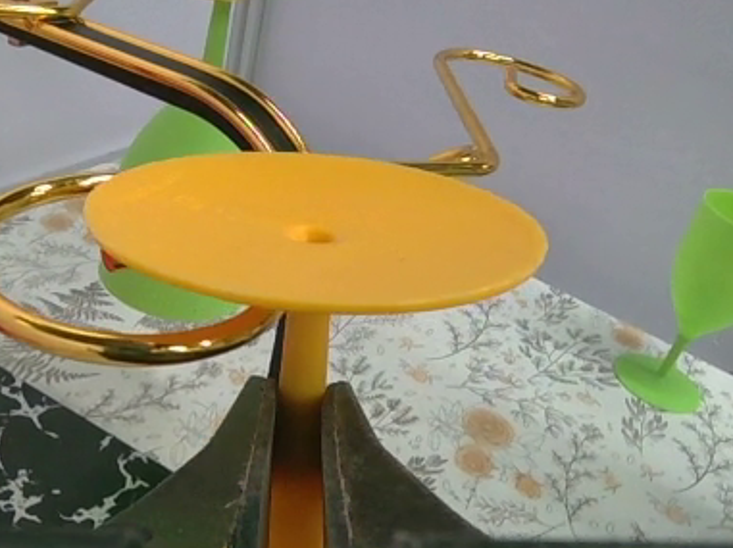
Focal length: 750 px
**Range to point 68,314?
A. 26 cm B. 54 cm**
B

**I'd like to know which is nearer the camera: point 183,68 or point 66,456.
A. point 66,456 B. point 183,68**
B

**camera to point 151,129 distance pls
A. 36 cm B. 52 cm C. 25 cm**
A

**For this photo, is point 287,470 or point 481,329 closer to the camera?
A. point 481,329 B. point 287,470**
B

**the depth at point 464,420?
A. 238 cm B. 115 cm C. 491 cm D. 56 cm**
D

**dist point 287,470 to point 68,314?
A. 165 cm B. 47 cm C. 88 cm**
B

